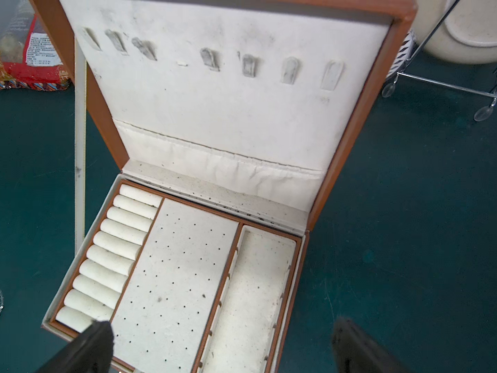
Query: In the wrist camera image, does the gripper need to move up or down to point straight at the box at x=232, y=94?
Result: In the gripper's camera frame, the direction toward the box at x=232, y=94 is up.
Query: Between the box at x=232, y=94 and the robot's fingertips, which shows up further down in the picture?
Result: The robot's fingertips are further down in the picture.
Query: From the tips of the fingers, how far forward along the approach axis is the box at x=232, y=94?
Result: The approach-axis offset between the TCP and the box at x=232, y=94 is 13.8 cm.
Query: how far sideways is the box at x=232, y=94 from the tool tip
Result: The left-right offset of the box at x=232, y=94 with respect to the end effector is 0.9 cm right.
